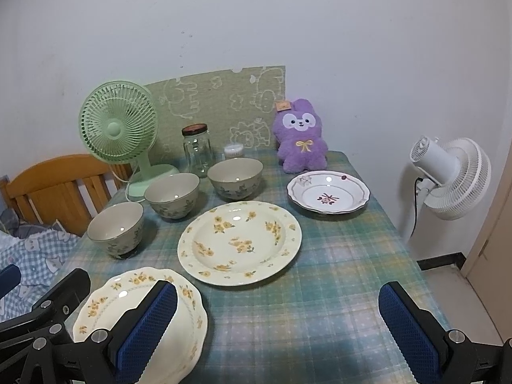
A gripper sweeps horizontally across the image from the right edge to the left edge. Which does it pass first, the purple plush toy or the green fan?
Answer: The purple plush toy
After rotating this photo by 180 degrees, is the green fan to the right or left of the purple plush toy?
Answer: Right
